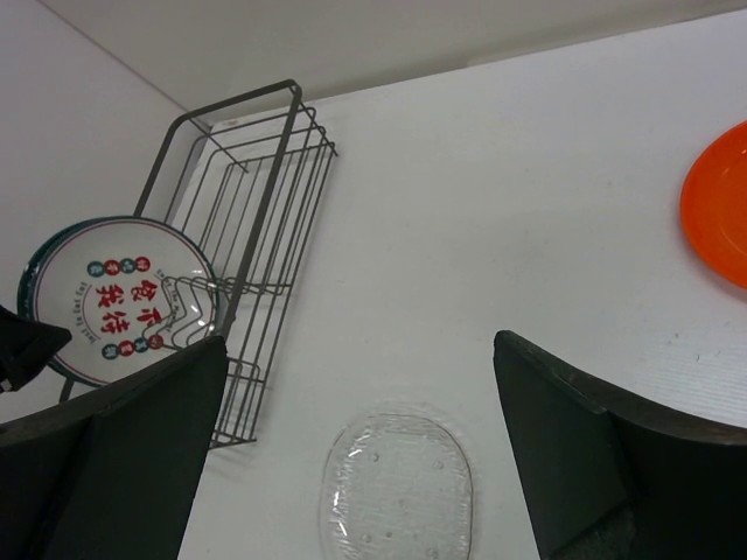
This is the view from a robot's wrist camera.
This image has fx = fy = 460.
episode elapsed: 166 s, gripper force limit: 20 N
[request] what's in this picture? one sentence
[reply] A gripper's dark fingers are over a white surface with a wire rack holding a printed plate, plus a clear round dish and an orange round item at the right edge.
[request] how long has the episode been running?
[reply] The episode has been running for 166 s.
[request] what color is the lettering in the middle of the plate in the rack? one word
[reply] Red
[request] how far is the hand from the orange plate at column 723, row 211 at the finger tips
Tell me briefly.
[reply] The gap is 31.4 cm.
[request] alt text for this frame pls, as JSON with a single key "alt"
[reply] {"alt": "Wrist camera view of a white table with a wire rack holding a printed plate, a clear round plate and an orange plate"}
